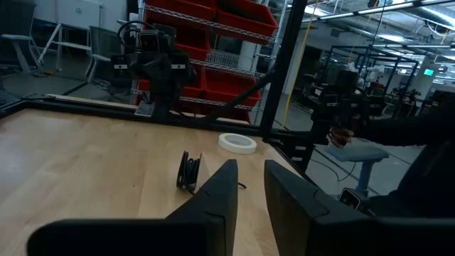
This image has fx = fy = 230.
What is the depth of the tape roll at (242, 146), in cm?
67.1
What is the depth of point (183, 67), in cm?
57.5
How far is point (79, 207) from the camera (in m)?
0.325
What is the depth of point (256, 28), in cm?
233.6
